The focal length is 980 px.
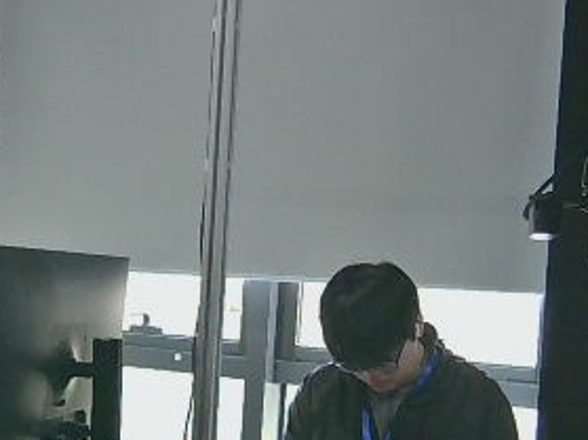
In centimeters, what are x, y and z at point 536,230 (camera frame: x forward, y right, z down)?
(87.5, 21.1, 1.0)

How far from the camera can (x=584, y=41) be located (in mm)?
2311

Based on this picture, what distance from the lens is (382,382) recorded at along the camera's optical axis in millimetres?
2055

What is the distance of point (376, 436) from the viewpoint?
2065mm

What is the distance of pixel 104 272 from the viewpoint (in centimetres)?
143.5

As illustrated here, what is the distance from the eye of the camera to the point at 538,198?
87.9cm

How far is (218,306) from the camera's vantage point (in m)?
1.45

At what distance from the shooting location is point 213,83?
4.894ft

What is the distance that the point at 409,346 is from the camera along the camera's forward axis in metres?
2.06

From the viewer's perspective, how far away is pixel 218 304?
144.6 cm
